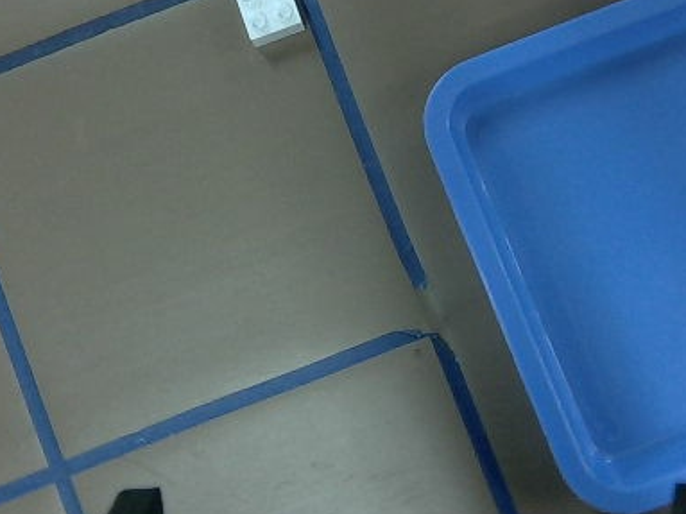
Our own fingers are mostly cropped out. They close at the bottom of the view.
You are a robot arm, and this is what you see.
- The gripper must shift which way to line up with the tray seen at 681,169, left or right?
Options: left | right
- right
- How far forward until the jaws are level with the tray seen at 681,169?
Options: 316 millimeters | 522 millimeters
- 316 millimeters
